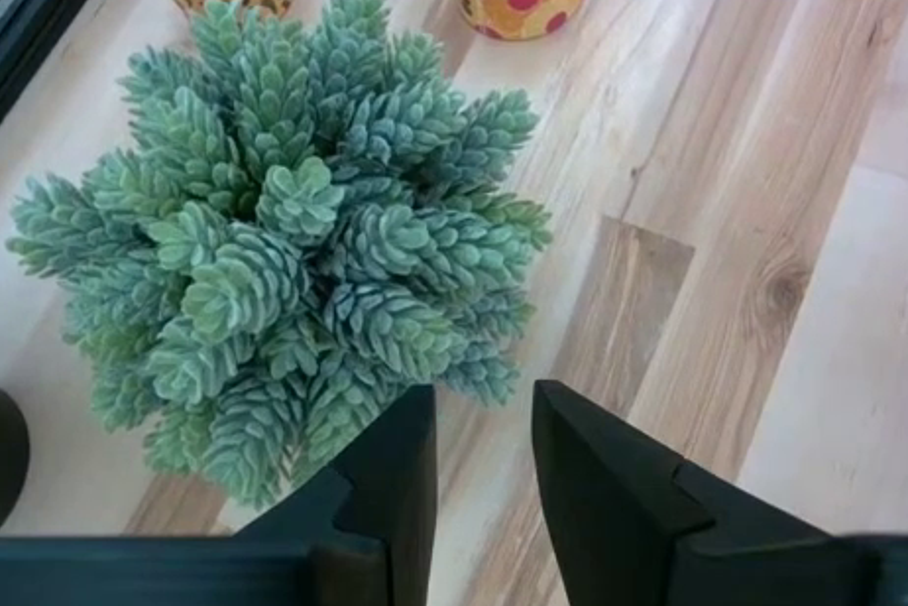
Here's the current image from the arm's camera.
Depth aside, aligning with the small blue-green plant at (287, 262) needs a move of 0.041 m left and 0.013 m up.
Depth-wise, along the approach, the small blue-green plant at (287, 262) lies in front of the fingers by 0.045 m.
